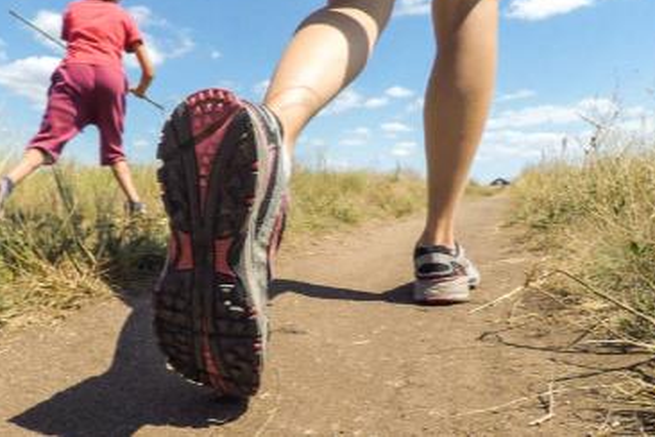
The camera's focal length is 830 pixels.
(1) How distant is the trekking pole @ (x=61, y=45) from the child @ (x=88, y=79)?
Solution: approximately 0.16 m
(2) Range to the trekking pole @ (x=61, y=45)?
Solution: approximately 3.14 m
